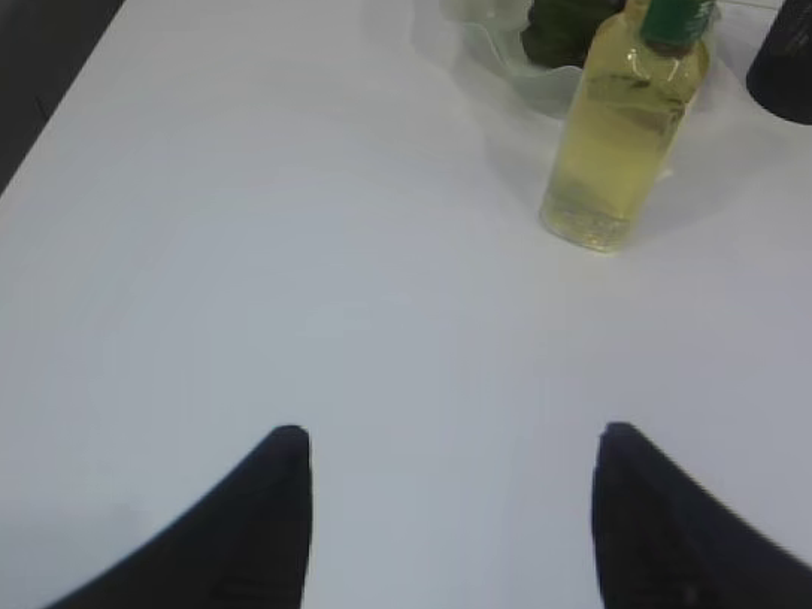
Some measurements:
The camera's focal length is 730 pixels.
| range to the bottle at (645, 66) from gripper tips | 30.7 centimetres |
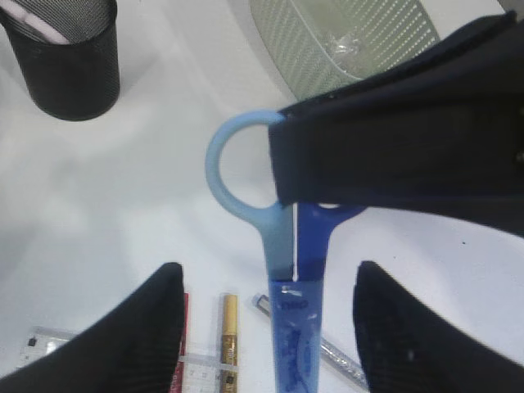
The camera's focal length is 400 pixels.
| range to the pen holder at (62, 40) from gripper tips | 26.8 centimetres |
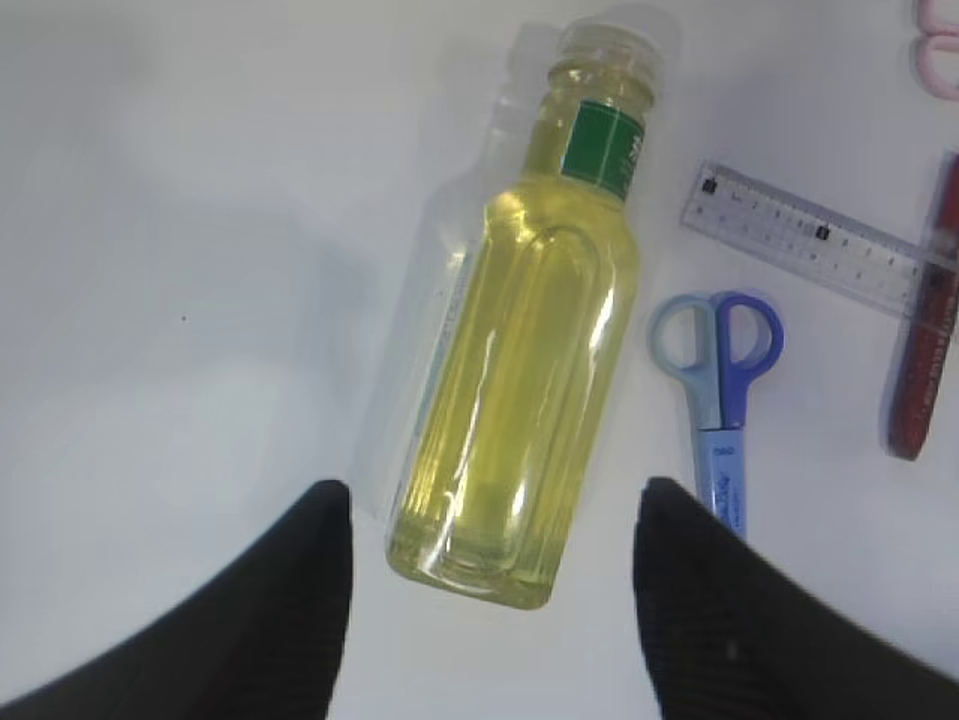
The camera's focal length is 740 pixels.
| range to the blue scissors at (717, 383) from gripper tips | 20.6 centimetres |
